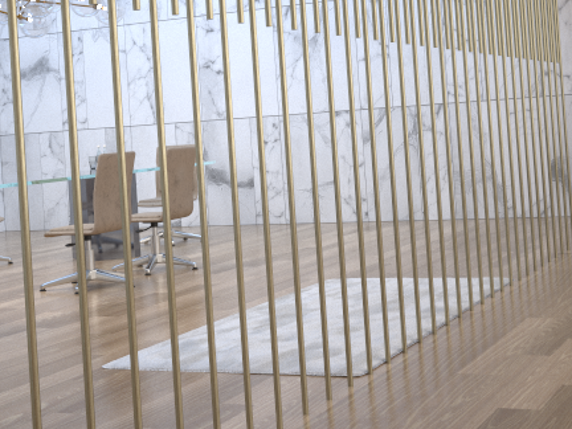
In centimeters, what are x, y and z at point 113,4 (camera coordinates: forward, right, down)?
(333, -50, -60)

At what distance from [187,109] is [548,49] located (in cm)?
591

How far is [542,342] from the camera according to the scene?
5.70 meters

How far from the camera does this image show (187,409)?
15.5 feet

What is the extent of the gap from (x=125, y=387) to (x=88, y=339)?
207 centimetres

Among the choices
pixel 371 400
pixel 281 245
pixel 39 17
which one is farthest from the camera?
pixel 281 245

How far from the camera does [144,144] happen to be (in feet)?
46.8

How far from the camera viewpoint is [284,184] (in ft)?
44.5

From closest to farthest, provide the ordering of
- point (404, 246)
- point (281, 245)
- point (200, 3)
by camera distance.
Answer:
1. point (404, 246)
2. point (281, 245)
3. point (200, 3)

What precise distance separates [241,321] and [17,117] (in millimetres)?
1397

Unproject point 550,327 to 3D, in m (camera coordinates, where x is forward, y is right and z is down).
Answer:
(6.07, 1.32, 0.56)

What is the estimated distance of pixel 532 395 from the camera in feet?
15.3

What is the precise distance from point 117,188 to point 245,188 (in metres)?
5.16

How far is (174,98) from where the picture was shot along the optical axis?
14047 mm

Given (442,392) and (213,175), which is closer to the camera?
(442,392)

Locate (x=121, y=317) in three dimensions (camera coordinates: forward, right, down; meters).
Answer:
(7.24, -1.01, 0.63)

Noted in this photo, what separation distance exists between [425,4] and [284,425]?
2681mm

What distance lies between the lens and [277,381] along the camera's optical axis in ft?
14.1

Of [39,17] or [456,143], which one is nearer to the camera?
[39,17]

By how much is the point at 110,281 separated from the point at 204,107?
17.9ft

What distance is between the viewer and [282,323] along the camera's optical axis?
6508 mm

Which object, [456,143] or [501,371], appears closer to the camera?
[501,371]

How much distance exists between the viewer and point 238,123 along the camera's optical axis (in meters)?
13.7
